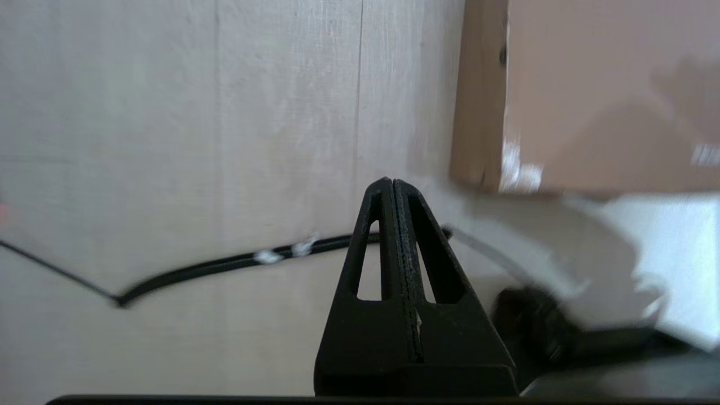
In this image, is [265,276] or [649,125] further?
[265,276]

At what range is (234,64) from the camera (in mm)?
500

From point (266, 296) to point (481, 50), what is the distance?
1.605 feet

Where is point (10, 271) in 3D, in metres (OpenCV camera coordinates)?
(-0.533, 0.096, 0.548)

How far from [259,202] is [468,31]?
1.291ft

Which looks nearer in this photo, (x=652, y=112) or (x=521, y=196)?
(x=652, y=112)

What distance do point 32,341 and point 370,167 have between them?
0.61m

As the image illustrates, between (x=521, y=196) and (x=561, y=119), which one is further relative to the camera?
(x=521, y=196)

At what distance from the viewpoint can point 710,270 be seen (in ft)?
2.22

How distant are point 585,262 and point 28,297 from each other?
0.93m

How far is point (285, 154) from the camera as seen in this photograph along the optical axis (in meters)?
0.54

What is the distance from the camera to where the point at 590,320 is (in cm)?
66.8

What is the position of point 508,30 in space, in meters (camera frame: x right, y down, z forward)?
(0.177, -0.213, 0.432)

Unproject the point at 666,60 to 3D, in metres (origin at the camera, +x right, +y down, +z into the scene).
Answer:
(0.363, -0.177, 0.427)

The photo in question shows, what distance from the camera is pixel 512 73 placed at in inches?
17.31

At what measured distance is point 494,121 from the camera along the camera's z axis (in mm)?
461

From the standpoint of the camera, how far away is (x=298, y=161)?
547mm

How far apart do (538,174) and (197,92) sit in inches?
18.36

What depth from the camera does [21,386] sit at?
600 mm

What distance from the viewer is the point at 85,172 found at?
517 millimetres

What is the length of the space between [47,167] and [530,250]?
76.1 centimetres
